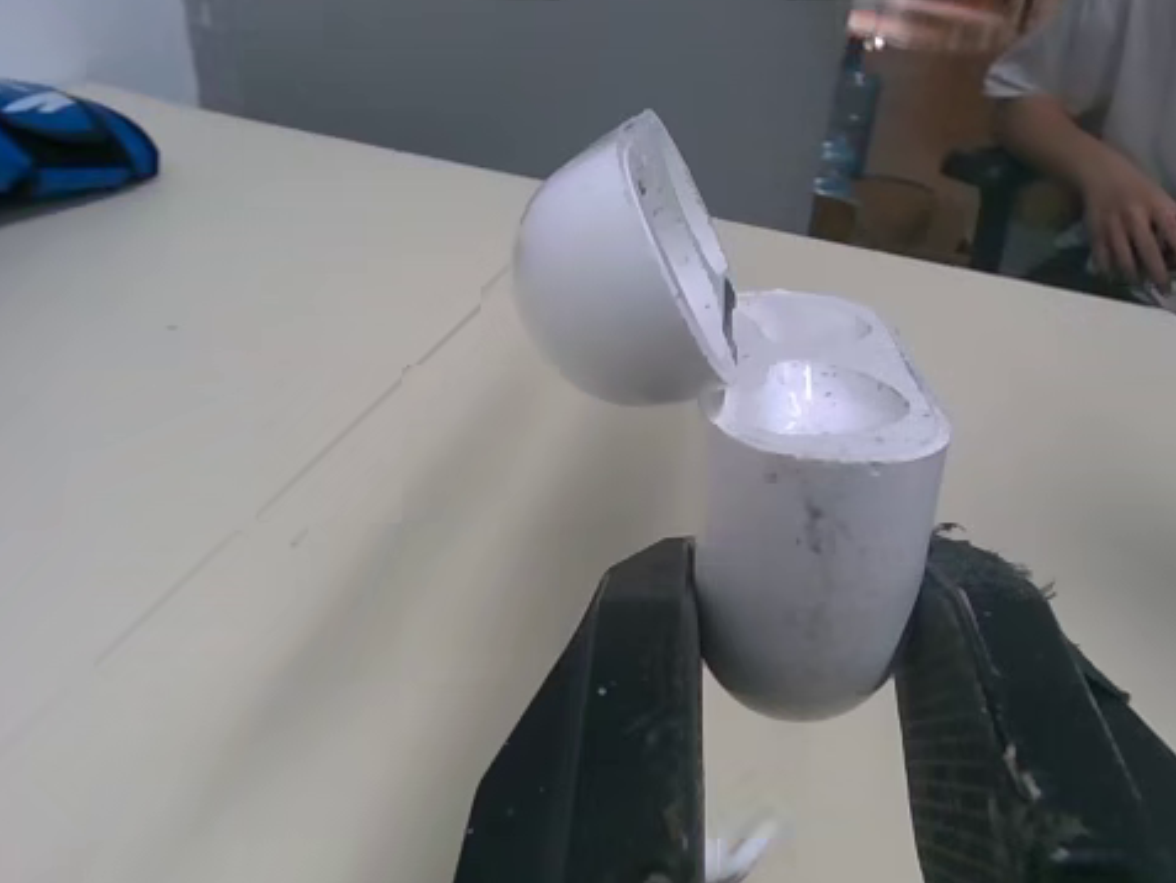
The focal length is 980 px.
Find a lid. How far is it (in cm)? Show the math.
Pixel: (622, 267)
Edge pixels: (565, 165), (683, 401)
Apparent size = √((683 - 565)² + (401 - 165)²) = 264 px
Actual size ≈ 2.2 cm
Depth = focal length × actual size / apparent size = 980 × 2.2 / 264 = 8.2 cm
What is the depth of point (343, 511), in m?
0.32
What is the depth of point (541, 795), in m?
0.06
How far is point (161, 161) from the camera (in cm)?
59.1
